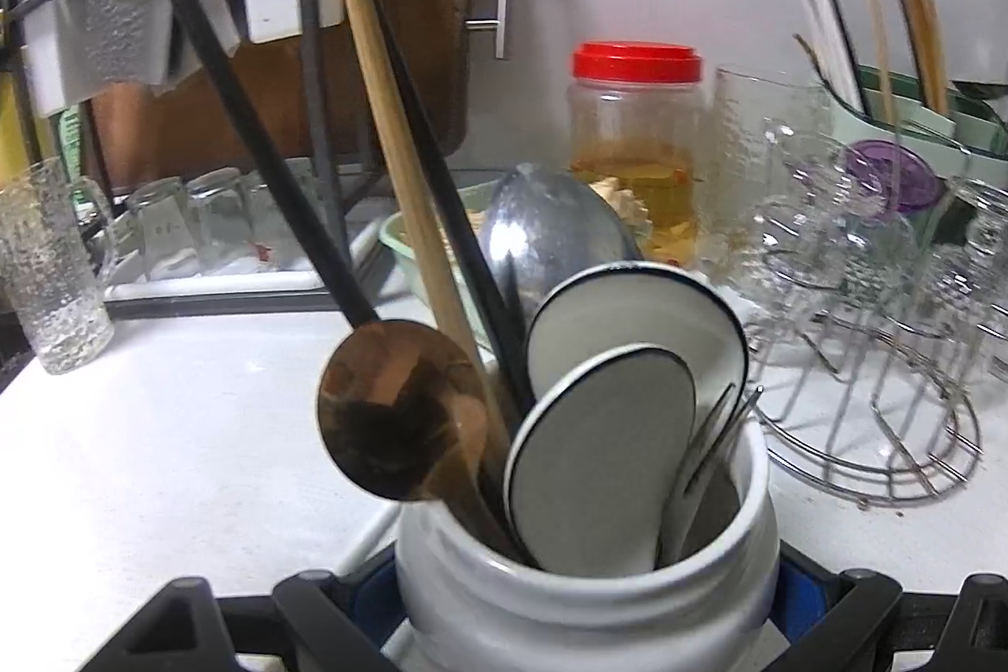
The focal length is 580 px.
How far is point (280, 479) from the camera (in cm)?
26.0
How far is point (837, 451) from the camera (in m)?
0.284
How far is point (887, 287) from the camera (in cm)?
28.8
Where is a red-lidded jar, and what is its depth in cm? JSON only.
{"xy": [632, 95], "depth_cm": 34.2}
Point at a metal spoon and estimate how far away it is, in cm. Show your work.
Location: (401, 404)
Edges: (333, 460), (487, 431)
Size in pixels = sqrt((487 - 333)**2 + (460 - 431)**2) = 157 px
True size ~ 2.4 cm
Distance = focal length * true size / size in pixels = 580 * 2.4 / 157 = 8.9 cm
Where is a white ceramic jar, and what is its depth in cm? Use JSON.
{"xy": [523, 634], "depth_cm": 8.1}
